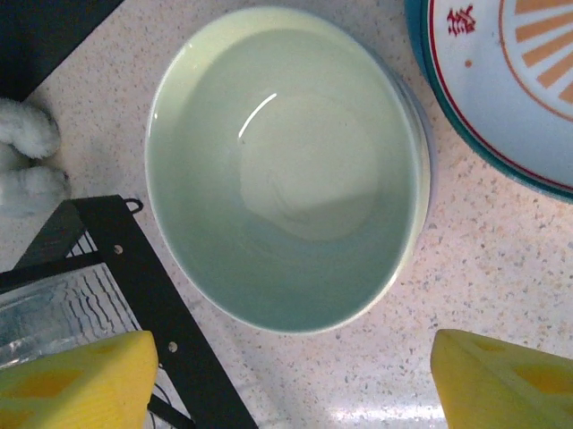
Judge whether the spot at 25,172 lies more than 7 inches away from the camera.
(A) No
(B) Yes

B

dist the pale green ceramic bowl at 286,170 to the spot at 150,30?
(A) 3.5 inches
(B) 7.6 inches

B

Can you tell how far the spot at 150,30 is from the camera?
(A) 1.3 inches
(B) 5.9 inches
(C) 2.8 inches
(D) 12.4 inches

D

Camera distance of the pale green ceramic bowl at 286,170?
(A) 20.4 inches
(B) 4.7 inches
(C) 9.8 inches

C

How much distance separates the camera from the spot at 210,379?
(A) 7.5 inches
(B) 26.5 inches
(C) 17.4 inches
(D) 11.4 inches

D

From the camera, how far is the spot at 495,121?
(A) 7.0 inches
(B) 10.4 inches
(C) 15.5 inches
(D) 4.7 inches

A

